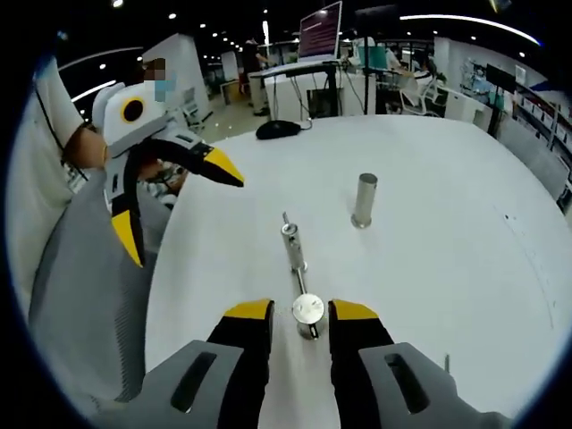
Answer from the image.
Estimate how far pixel (315,67) lies from pixel (252,85) in the physical scene. (Unit: millimetres) Answer in a sentence. Measured point to point, pixel (252,85) and pixel (315,67) are 3341 mm apart.
Is the distance from the camera to pixel (315,67) smaller than the distance from the camera to pixel (232,180)? No.
Which has the lower depth value, pixel (252,85) or pixel (362,104)? Answer in a sentence. Weighing pixel (252,85) against pixel (362,104) for camera distance, the nearer is pixel (362,104).
Roughly how far is pixel (232,180) from pixel (361,247) in the actual scene (millimetres)? Answer in a sentence. The real-world distance between pixel (232,180) and pixel (361,247) is approximately 151 mm.
Of pixel (304,85) and pixel (191,212), which has the smaller depth? Answer in a sentence. Pixel (304,85) and pixel (191,212) differ in depth, and the closer of them is pixel (191,212).
Checking: how far is pixel (361,247) from my camera right now (millimetres)? Answer in a sentence. The estimated depth of pixel (361,247) from the camera is 198 mm.
Tell me how far it is between pixel (304,85) and pixel (362,104). (Unit: millimetres) Answer in a sentence. The vector from pixel (304,85) to pixel (362,104) has a length of 634 mm.
